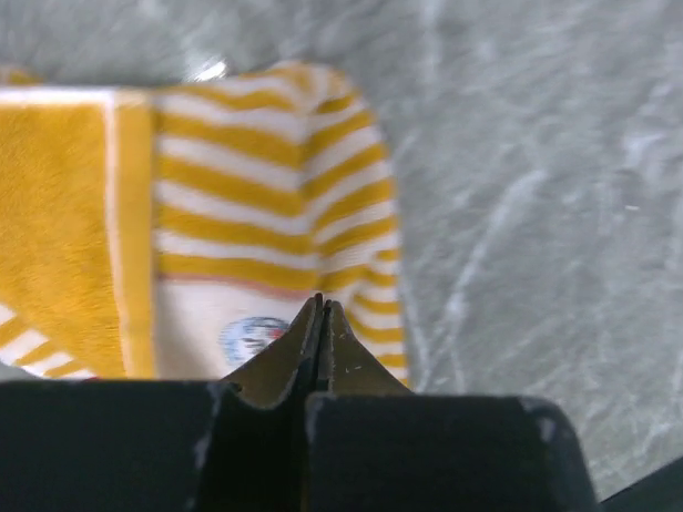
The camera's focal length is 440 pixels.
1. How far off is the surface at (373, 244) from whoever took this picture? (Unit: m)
Depth: 0.202 metres.
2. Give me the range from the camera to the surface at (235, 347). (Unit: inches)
That's 6.9 inches.
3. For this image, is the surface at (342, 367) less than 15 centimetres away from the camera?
Yes.
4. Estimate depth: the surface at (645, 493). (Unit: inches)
14.7 inches.
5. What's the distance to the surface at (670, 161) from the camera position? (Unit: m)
Roughly 0.250 metres from the viewpoint.
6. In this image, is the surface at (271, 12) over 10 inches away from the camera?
No.
